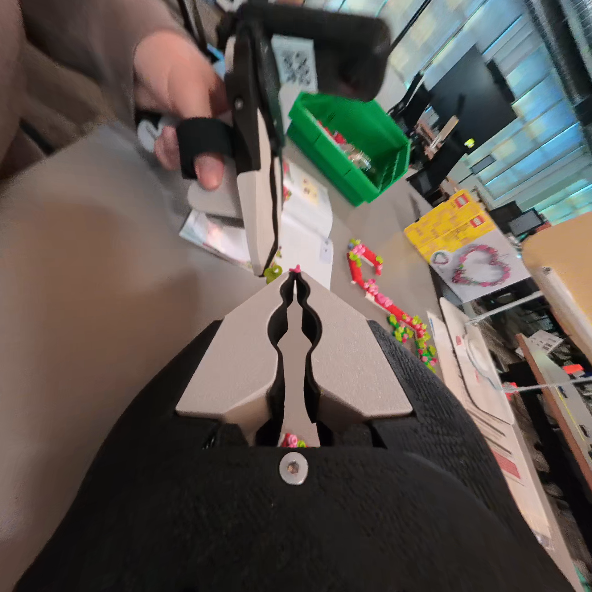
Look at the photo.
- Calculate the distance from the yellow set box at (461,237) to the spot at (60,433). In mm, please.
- 659mm
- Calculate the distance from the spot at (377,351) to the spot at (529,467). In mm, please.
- 566mm
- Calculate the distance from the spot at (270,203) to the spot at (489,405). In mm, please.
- 500mm
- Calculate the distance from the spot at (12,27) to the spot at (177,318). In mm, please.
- 180mm
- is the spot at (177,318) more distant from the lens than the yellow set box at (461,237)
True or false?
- false
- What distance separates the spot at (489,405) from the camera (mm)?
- 426mm
